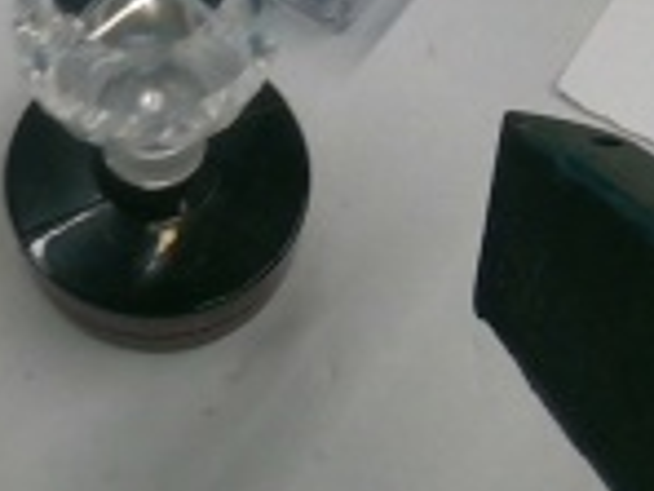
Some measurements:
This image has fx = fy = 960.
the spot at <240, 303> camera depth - 6.5 in
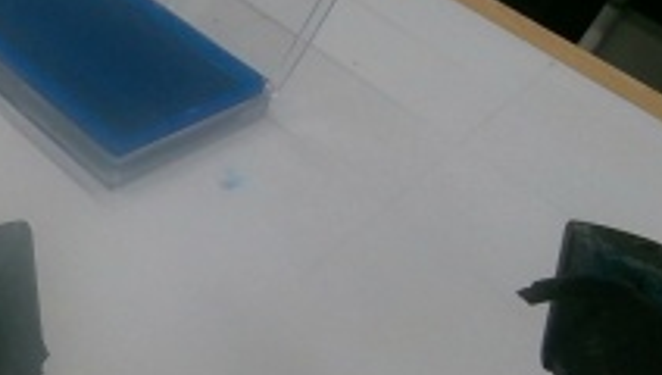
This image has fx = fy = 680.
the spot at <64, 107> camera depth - 9.0 in
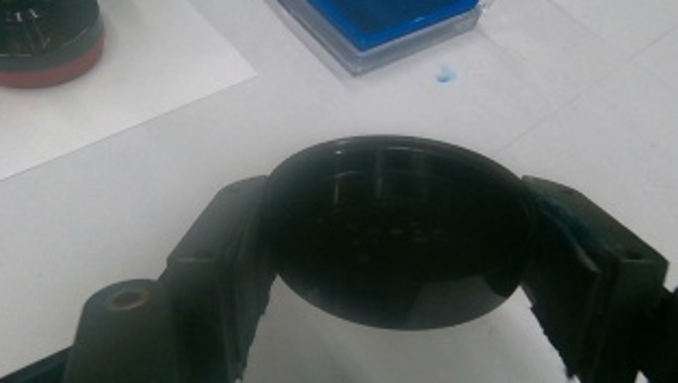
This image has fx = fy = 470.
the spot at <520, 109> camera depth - 8.8 in
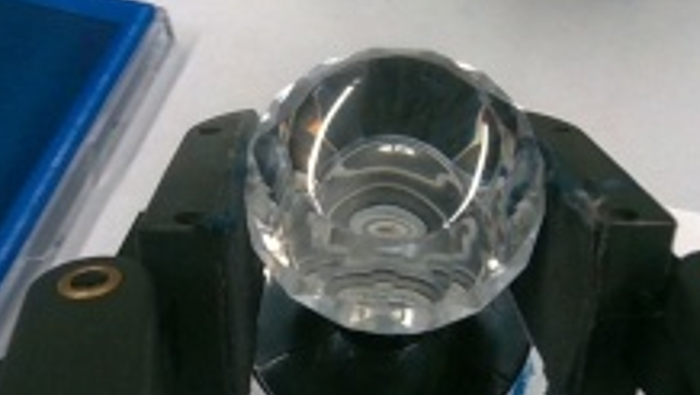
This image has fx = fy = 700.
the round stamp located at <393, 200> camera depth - 3.7 in
